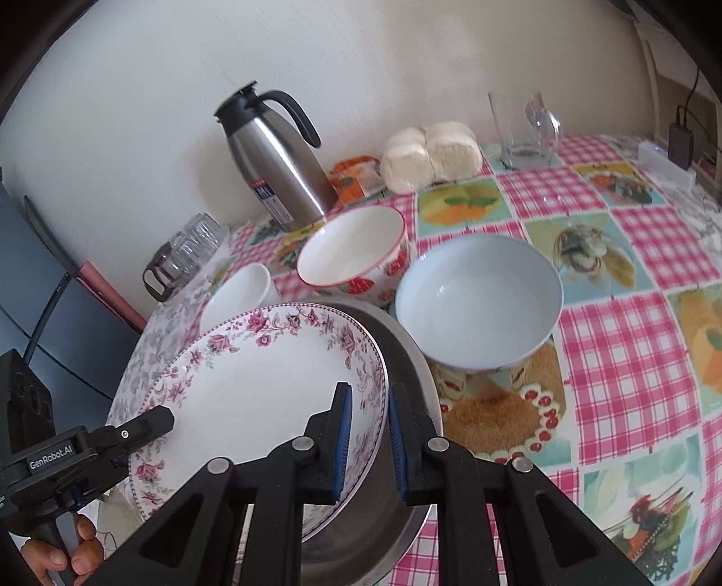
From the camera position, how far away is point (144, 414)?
5.13 inches

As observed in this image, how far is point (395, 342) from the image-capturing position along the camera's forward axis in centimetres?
16.1

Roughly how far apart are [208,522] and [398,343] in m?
0.13

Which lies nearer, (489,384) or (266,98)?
(489,384)

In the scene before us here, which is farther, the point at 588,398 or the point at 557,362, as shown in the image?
the point at 557,362

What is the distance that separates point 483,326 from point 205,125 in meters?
0.69

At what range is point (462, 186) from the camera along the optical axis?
0.34 m

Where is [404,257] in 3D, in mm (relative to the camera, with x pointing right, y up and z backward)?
(34, 53, -236)

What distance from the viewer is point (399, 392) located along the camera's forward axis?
10.9 cm

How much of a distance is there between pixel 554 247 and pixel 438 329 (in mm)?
154

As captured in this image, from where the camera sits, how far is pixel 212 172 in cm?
55.2

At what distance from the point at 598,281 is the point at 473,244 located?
12.5cm

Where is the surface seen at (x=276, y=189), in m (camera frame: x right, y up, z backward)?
(-0.147, 0.211, -0.402)

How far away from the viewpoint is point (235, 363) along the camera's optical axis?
196 millimetres

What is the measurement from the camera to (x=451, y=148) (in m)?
0.31

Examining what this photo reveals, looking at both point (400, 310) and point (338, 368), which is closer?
point (338, 368)

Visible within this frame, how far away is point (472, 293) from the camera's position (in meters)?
0.20

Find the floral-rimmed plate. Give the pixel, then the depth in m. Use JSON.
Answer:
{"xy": [253, 387], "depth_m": 0.180}
